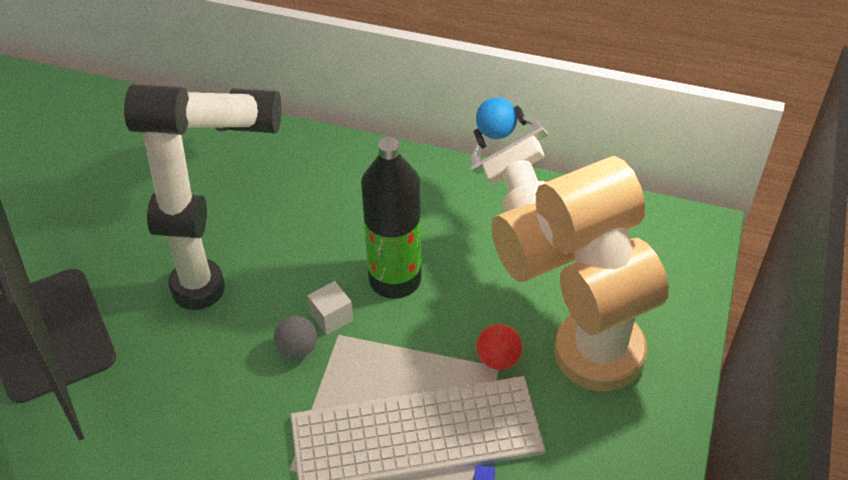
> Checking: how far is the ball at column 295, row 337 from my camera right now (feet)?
5.3ft
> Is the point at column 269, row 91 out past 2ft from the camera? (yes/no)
Yes
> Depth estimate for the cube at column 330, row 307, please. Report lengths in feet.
5.4ft
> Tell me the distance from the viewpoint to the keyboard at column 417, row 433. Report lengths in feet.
5.1ft
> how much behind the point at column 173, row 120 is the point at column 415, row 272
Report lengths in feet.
0.8ft
